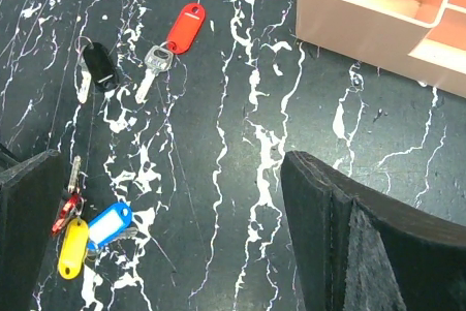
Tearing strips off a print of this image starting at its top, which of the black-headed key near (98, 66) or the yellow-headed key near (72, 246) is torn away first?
The black-headed key.
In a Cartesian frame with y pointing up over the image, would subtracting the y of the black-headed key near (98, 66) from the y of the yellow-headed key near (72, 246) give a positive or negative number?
Negative.
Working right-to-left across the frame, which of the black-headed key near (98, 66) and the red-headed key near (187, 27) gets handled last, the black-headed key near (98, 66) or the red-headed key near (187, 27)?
The black-headed key.
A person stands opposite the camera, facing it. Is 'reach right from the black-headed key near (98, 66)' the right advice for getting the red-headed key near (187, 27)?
No.
